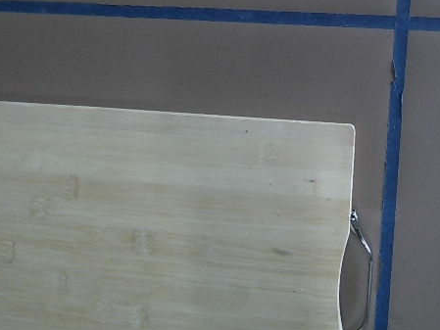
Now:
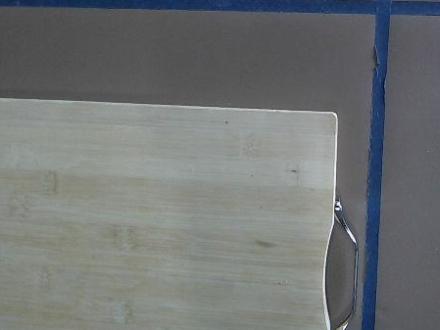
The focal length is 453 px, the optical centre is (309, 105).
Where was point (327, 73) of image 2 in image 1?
[346, 86]
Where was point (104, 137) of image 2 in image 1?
[125, 143]
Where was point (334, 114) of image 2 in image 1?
[352, 125]
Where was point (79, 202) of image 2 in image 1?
[99, 206]
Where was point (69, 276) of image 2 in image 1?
[86, 279]
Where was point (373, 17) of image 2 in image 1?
[392, 31]
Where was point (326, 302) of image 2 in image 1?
[340, 310]
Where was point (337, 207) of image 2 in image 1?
[353, 217]
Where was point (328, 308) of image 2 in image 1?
[342, 317]
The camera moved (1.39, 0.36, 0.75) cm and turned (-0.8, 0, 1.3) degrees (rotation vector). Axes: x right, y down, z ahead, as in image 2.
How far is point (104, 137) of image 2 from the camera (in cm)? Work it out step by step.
In image 1: (125, 143)
Lens distortion: small
With the camera's turn undone = (125, 143) rotated by (0.8, 0, -1.3) degrees = (126, 141)
Parallax in x = 126 − 104 = 22 px
Pixels from centre = 126 − 309 = -183 px
Depth = (focal length × move right − pixels from centre × move ahead) / parallax = (453 × 1.39 − (-183) × 0.75) / 22 = (629.67 − (-137.25)) / 22 = 766.92 / 22 = 34.9 cm
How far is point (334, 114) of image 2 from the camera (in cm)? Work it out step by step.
In image 1: (352, 125)
Lens distortion: small
With the camera's turn undone = (352, 125) rotated by (0.8, 0, -1.3) degrees = (352, 118)
Parallax in x = 352 − 334 = 18 px
Pixels from centre = 352 − 309 = 43 px
Depth = (focal length × move right − pixels from centre × move ahead) / parallax = (453 × 1.39 − 43 × 0.75) / 18 = (629.67 − 32.25) / 18 = 597.42 / 18 = 33.2 cm
